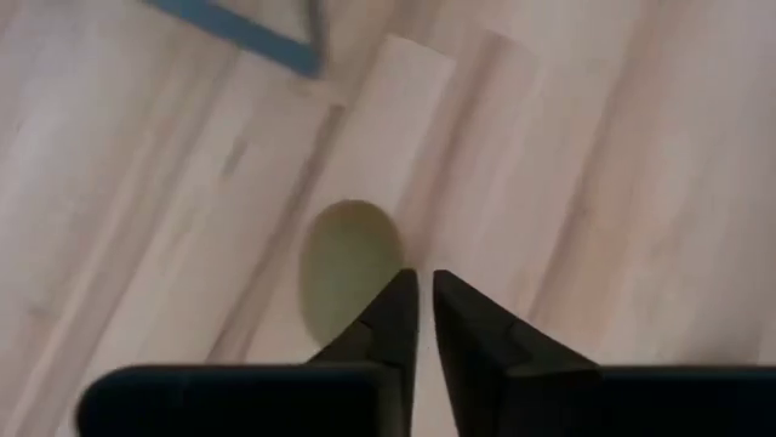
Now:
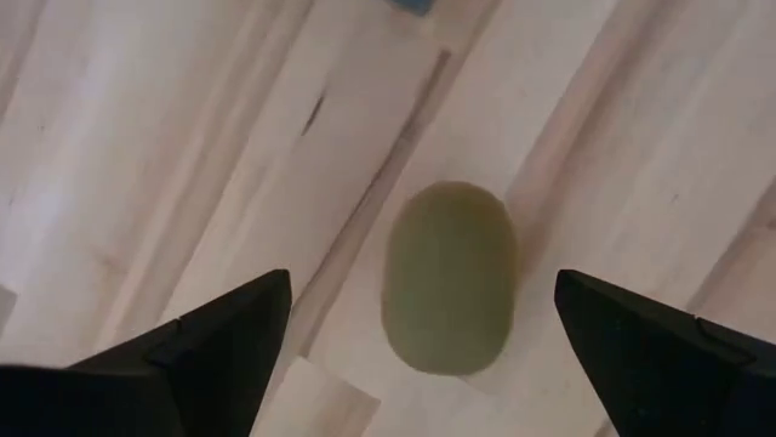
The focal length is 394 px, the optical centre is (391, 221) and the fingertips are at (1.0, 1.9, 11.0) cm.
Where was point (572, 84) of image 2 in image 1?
[433, 125]
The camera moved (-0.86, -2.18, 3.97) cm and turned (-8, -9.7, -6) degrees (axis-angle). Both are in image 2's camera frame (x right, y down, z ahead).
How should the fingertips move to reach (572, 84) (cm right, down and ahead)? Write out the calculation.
Same point in image 1: (433, 125)
Lens distortion: small
With the camera's turn undone = (433, 125) rotated by (8, 9.7, 6) degrees = (520, 69)
Disparity in x = 520 - 572 = -52 px
Pixels from centre = 520 - 391 = 129 px
Depth = (focal length * move right - pixels from centre * move ahead) / disparity = (394 * (-0.86) - 129 * 3.97) / (-52) = (-338.84 - 512.13) / (-52) = -850.97 / (-52) = 16.4 cm
Right of the camera = (x - centre x) * depth / focal length = (572 - 391) * 16.4 / 394 = 7.5 cm
Down from the camera = (y - centre y) * depth / focal length = (84 - 221) * 16.4 / 394 = -5.7 cm
From the fingertips = (right, down, depth) - fingertips = (7.5, -5.7, 16.4) - (1.0, 1.9, 11.0) = (6.5, -7.6, 5.4) cm
If I closed now, would that point be between the fingertips? no
